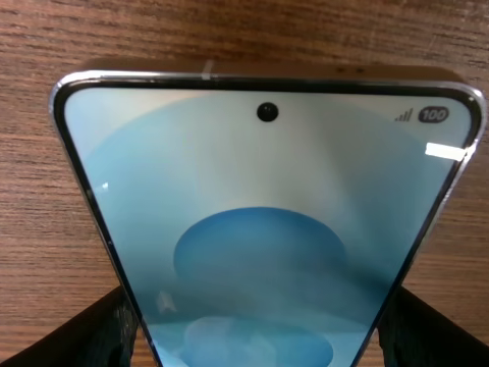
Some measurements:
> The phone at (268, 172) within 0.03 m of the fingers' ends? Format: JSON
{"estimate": false}
